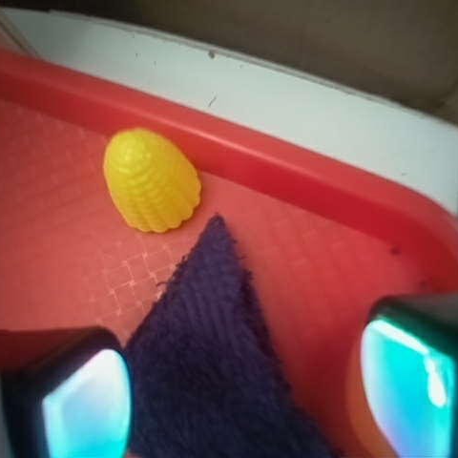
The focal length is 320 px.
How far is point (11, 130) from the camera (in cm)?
13.6
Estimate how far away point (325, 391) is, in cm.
11.1
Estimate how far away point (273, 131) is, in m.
0.137
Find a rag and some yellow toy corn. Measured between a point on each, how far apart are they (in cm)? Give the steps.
Rag: pixel (209, 363), depth ≈ 10.0 cm
Yellow toy corn: pixel (151, 181), depth ≈ 9.4 cm
Gap across the image ≈ 5.9 cm
Depth gap = 10.0 − 9.4 = 0.6 cm
Total distance = √(gap across the image² + depth gap²) = √(5.9² + 0.6²) = 5.9 cm
